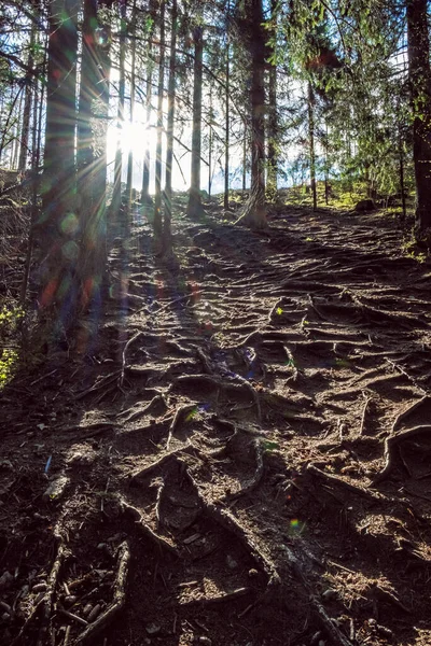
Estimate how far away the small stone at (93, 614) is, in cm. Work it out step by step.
Edge pixels: (100, 605), (88, 621)
Real span ≈ 13.2 cm
Span in the image = √((100 − 88)² + (621 − 605)²) = 20 px
Focal length ≈ 420 px
Depth = focal length × real span / span in the image = 420 × 13.2 / 20 = 277.2 cm
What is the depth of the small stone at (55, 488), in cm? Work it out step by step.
Edge pixels: (64, 476), (50, 501)
Real span ≈ 25.4 cm
Span in the image = √((64 − 50)² + (501 − 476)²) = 29 px
Depth = focal length × real span / span in the image = 420 × 25.4 / 29 = 367.9 cm
